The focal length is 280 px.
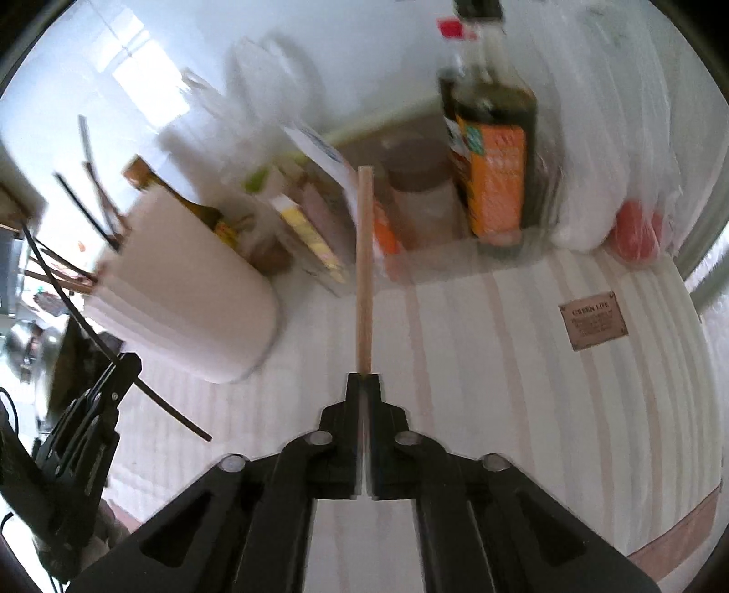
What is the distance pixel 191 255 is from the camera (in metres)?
0.21

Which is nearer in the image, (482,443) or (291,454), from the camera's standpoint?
(291,454)

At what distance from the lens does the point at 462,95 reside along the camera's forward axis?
127 mm

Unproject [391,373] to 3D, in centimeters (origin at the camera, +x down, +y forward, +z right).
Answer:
(5.3, 22.9, 2.2)

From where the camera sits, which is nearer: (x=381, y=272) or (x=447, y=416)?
(x=447, y=416)

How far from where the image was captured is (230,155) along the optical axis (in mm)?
255

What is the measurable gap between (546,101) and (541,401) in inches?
8.68

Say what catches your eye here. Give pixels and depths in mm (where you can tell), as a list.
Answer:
- white plastic bag [606,137]
- dark chopstick [169,411]
- brown label [592,319]: 186 mm
- light wooden chopstick [365,269]
- striped mat [479,356]: 212 mm
- holder [182,301]: 204 mm

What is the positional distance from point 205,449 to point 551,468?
335mm

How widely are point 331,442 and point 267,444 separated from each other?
7.79 inches

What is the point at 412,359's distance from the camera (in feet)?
0.75

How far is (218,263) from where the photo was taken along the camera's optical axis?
0.25 m

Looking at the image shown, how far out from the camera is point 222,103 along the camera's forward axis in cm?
20.0

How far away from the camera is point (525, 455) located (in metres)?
0.17

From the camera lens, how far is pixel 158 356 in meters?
0.21

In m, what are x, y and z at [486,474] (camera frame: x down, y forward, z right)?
(0.043, 0.060, 0.032)

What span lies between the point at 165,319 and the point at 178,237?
0.07 metres
